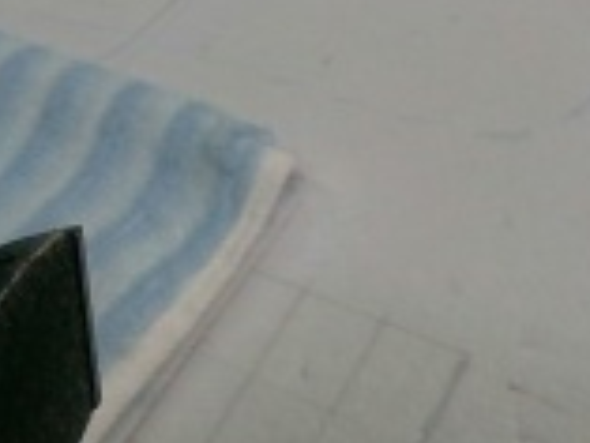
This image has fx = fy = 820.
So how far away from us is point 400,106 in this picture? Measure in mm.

221

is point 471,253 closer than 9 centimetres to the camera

No

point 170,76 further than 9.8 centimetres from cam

Yes

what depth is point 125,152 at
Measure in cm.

21.8

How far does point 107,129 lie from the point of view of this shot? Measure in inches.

8.8

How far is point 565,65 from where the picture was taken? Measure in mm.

223

